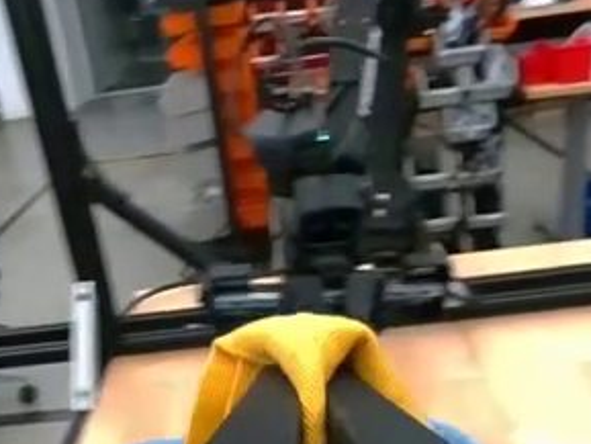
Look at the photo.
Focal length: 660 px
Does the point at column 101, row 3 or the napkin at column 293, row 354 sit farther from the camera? The point at column 101, row 3 is the more distant one.
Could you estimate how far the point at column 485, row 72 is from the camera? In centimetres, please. Around 226.3 centimetres.
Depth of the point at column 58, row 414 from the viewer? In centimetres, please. About 211.7 centimetres.
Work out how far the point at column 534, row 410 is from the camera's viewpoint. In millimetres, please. The camera is 633 millimetres from the point at column 534, row 410.
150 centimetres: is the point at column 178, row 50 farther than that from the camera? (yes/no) yes
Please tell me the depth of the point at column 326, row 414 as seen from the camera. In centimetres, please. Approximately 8.7 centimetres.
